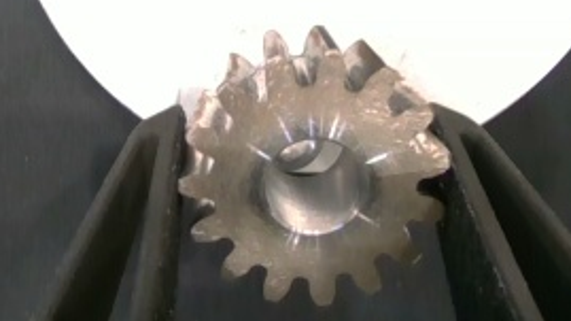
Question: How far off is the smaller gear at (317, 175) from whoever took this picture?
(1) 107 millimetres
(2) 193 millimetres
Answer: 1

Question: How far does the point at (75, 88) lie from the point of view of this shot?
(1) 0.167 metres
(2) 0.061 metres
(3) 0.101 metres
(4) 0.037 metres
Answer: 1

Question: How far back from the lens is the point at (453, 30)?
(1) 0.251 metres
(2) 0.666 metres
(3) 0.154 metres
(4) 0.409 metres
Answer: 3

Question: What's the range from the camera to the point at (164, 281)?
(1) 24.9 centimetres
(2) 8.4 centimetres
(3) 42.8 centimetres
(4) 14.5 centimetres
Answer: 2

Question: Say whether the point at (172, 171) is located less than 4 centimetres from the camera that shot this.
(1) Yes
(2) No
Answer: 2

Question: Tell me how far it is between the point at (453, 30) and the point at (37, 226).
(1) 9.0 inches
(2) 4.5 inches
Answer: 2

